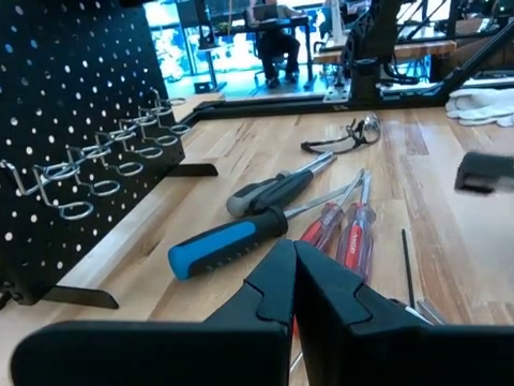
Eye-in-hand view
(1) Is the straight-line distance between the gripper's fingertips and the peg board at x=38, y=69 at most 40 centimetres?
Solution: Yes.
(2) If the gripper stays put, does the handle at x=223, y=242 need to shift left to align with it?
Solution: No.
(3) Relative to the handle, is the peg board at x=38, y=69 up or down in the image?
Solution: Up.
